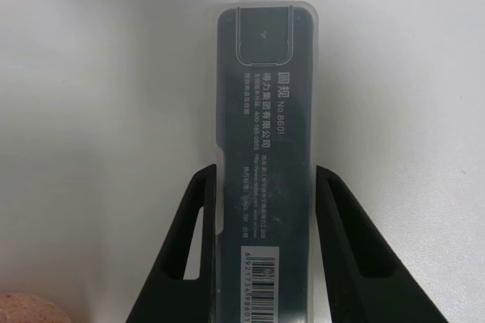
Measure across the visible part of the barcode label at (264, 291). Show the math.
True size ≈ 1.3 cm
Opposite edges: (240, 291), (278, 292)
Apparent size = √((278 - 240)² + (292 - 291)²) = 38 px
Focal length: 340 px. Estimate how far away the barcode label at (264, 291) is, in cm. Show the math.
Depth = focal length × true size / apparent size = 340 × 1.3 / 38 = 11.6 cm
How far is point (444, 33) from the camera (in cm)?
13.1
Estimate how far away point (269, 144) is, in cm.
12.1
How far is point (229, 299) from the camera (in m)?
0.123
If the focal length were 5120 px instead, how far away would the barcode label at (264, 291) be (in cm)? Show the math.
Depth = focal length × true size / apparent size = 5120 × 1.3 / 38 = 175.2 cm
